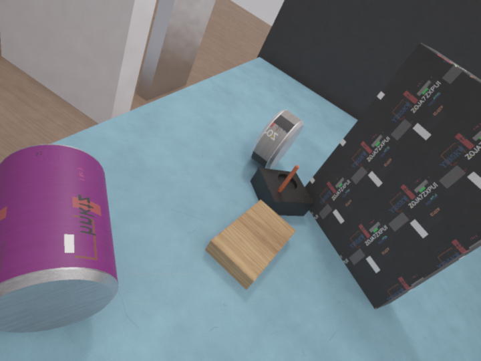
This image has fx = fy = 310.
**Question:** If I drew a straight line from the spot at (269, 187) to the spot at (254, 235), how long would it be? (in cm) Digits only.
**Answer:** 7.9

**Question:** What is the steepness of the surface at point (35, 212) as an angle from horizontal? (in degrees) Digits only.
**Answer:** 18

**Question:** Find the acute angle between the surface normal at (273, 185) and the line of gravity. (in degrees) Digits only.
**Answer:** 0

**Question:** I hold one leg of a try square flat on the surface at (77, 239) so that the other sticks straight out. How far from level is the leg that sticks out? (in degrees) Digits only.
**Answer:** 71

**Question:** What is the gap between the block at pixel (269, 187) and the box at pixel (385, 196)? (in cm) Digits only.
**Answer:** 1.2

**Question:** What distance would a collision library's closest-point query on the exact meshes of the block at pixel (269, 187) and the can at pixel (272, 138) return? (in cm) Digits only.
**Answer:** 0.9

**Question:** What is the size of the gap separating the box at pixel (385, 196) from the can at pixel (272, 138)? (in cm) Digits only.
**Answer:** 5.4

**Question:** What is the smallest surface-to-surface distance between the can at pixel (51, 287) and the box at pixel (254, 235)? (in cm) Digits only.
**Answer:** 9.4

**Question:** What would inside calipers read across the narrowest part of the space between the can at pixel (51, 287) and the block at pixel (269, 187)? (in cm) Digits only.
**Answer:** 18.8

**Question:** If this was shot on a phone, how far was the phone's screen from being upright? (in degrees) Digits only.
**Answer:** 37

